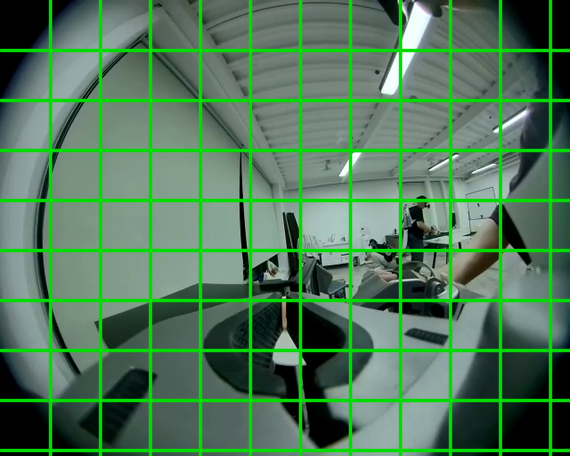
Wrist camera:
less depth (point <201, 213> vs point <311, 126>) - Point <201, 213>.
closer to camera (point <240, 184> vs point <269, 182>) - Point <240, 184>.
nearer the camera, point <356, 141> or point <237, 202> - Point <237, 202>.
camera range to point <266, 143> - 2.25 metres.
